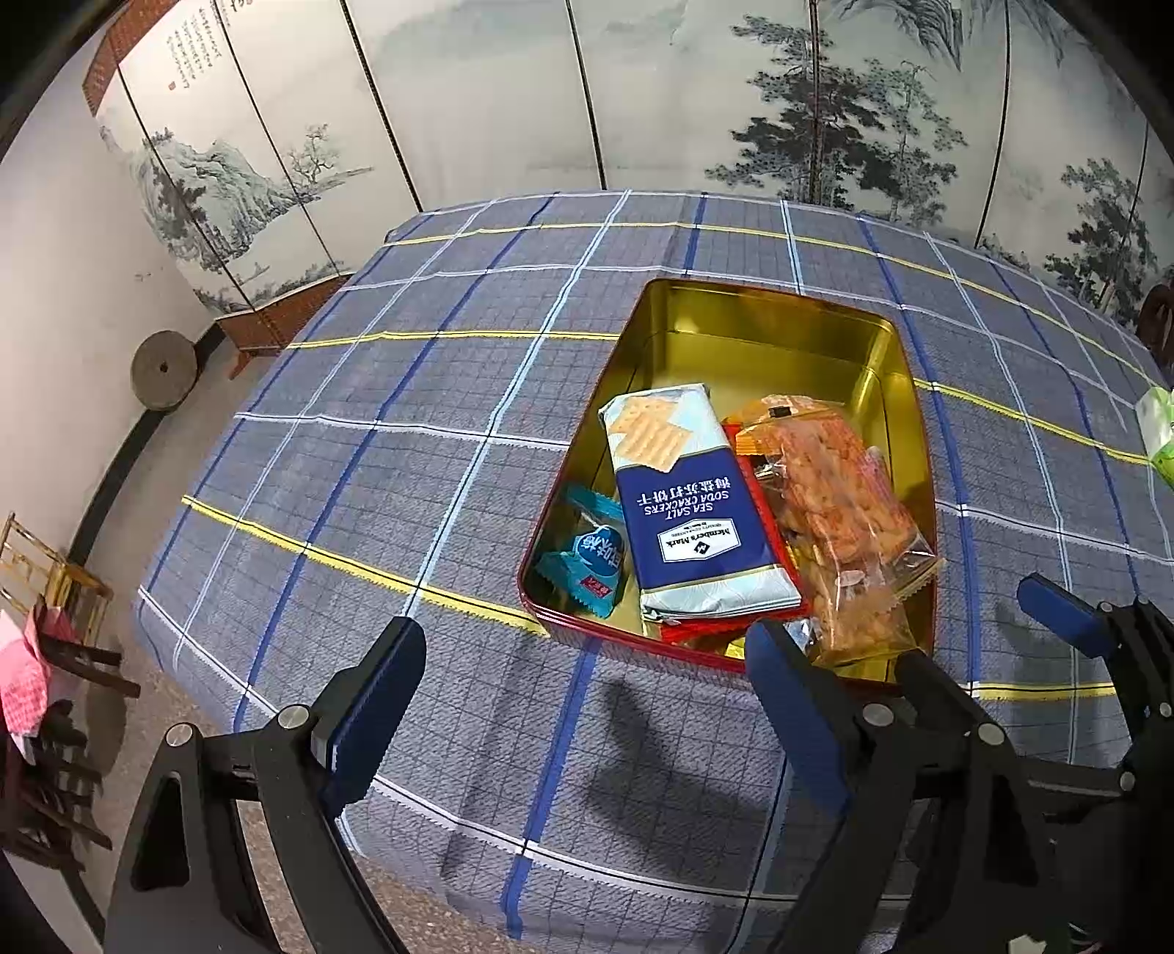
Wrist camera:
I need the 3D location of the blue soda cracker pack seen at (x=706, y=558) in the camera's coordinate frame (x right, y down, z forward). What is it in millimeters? (44, 21, 159)
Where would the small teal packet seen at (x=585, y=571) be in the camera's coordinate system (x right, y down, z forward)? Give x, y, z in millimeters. (0, 33, 204)
